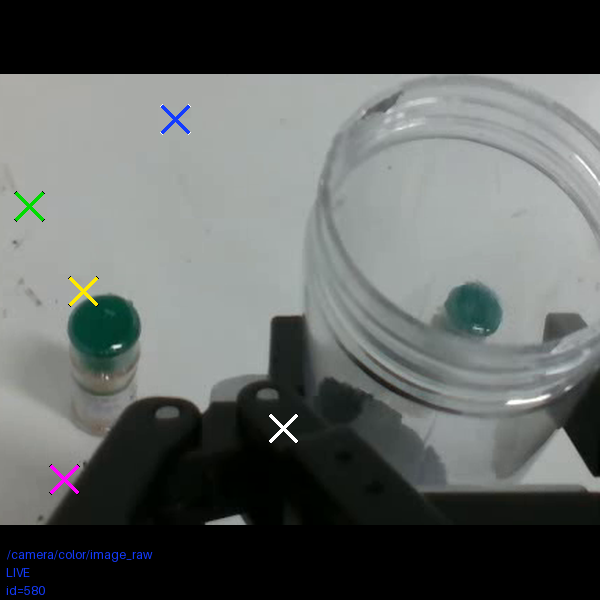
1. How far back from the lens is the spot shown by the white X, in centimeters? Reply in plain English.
Estimated at 13.5 cm.
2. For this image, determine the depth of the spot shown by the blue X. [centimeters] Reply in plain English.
About 64.4 cm.
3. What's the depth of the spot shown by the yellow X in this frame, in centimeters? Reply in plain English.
55.6 cm, roughly.
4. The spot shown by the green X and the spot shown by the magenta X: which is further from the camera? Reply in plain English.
The spot shown by the green X is more distant.
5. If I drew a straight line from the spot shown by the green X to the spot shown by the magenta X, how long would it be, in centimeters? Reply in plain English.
Estimated: 19.8 cm.
